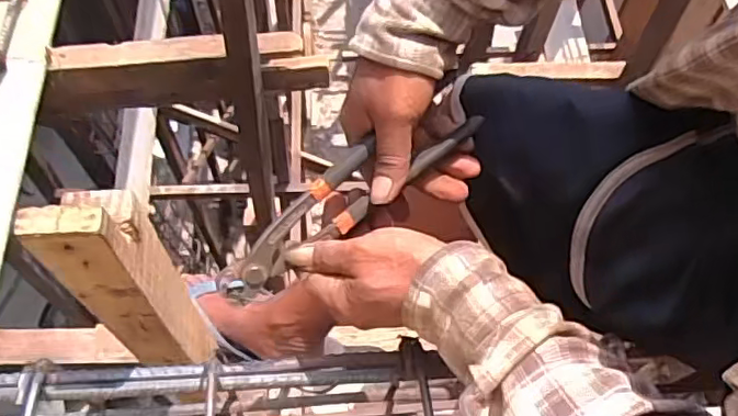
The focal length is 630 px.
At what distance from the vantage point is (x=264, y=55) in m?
1.093

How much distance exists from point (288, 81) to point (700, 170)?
33.60 inches

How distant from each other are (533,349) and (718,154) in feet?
0.709

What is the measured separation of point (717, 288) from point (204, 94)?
3.170 ft

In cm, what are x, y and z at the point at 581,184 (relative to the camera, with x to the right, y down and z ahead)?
(15.5, -1.7, 46.0)

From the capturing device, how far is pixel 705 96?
394mm

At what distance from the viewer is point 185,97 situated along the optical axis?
45.79 inches

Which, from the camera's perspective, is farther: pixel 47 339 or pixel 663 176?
pixel 47 339

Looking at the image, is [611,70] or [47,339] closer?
[47,339]

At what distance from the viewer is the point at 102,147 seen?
1936 millimetres

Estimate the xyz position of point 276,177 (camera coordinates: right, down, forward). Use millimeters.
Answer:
(-309, -102, 2109)

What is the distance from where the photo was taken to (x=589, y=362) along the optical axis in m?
0.339

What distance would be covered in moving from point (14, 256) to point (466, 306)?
1363mm

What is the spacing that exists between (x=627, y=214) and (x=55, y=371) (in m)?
0.440

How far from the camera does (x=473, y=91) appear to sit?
0.513 metres

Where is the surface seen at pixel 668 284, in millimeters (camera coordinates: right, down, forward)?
(211, 54, 444)

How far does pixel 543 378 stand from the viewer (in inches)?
12.95

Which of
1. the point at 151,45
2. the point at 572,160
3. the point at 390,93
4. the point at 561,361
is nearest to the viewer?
the point at 561,361

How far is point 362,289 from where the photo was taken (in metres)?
0.389

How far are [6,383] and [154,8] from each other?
2.350m

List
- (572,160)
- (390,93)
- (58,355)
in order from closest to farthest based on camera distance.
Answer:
(390,93)
(572,160)
(58,355)

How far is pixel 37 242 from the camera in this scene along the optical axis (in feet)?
1.194

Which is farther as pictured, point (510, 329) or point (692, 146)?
point (692, 146)
